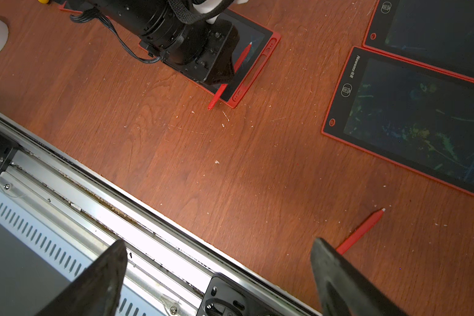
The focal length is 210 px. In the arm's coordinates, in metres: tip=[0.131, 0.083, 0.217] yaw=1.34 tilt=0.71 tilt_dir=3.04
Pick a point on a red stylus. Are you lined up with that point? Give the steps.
Red stylus: pixel (371, 220)
Where the gripper would land if it went straight down: (238, 209)
Offset right in the picture ~ 0.176 m
Offset up in the picture ~ -0.010 m
Picture right, in the arm's axes = (cos(yaw), sin(yaw)) = (cos(1.34), sin(1.34)) = (0.229, 0.973)
Picture up, in the arm's axes = (-sin(yaw), cos(yaw)) = (-0.973, 0.229)
Move = offset right * picture right + offset up * picture up = 0.176 * (0.229, 0.973) + (-0.010) * (-0.973, 0.229) = (0.050, 0.169) m
Target = tip + move = (0.131, 0.083) + (0.050, 0.169) = (0.181, 0.252) m
Distance to move = sqrt(0.050**2 + 0.169**2) = 0.176 m
Lined up (within 0.02 m)? 0.176 >= 0.02, so no
